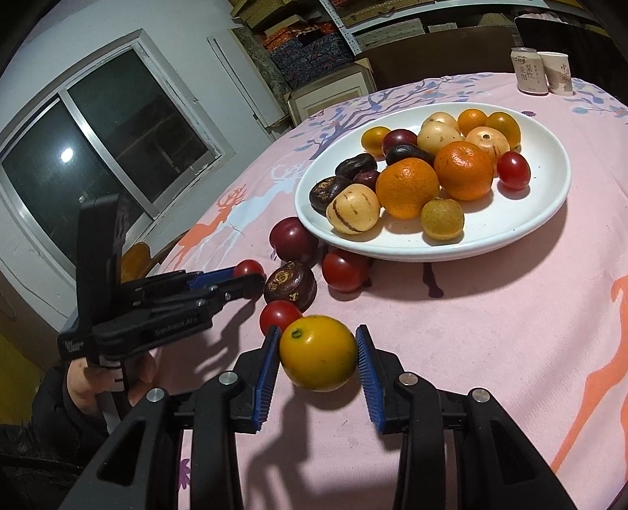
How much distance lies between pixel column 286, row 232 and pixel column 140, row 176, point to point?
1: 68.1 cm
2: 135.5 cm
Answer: 2
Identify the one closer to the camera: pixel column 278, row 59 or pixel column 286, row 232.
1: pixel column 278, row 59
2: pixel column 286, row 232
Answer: 2
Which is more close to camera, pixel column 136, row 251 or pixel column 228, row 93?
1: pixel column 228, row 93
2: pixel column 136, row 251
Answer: 2
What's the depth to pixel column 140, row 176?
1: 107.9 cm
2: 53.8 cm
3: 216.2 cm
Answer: 1
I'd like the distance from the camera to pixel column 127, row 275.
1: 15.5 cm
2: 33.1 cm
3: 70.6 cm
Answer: 3
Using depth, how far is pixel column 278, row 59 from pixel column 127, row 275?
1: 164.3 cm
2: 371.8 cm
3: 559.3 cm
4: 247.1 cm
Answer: 1
